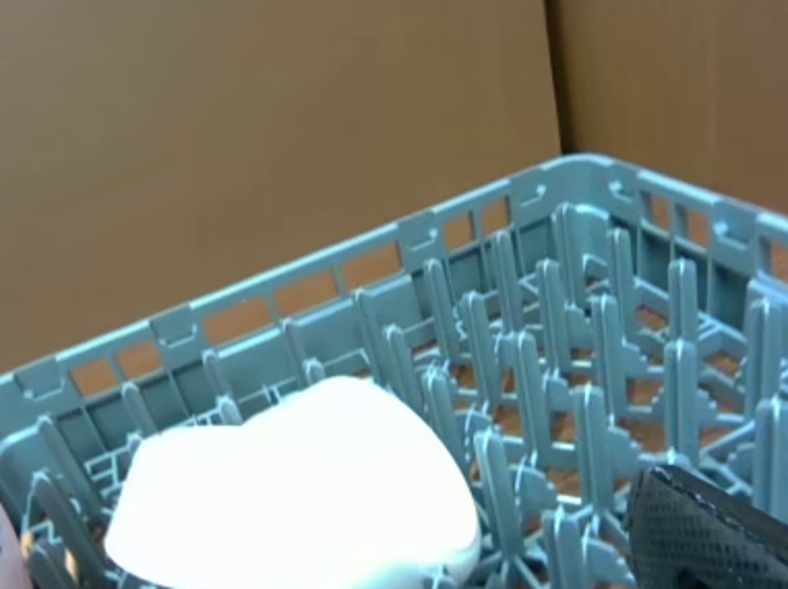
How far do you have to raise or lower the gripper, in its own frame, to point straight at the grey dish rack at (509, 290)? 0.149 m down
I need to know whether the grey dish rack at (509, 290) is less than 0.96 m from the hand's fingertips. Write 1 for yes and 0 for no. 1
